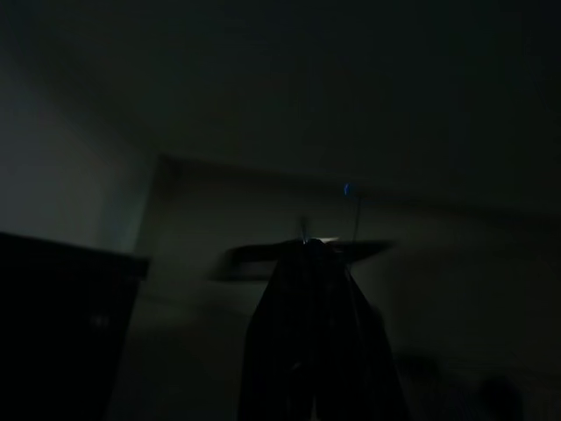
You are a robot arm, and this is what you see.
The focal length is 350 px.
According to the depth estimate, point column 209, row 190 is 0.77 m from the camera.
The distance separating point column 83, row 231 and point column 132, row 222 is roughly 0.13 m.
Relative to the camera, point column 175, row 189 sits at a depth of 0.76 m.
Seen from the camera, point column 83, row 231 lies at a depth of 0.51 m.
